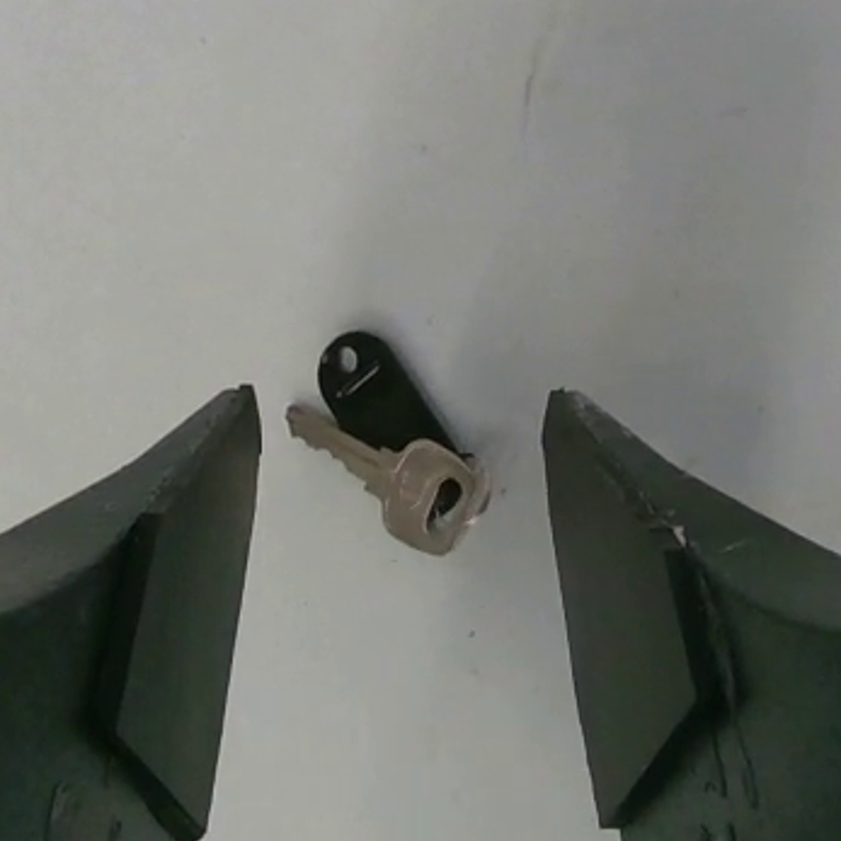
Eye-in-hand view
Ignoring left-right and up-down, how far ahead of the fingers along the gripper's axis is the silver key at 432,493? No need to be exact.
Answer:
0.02 m
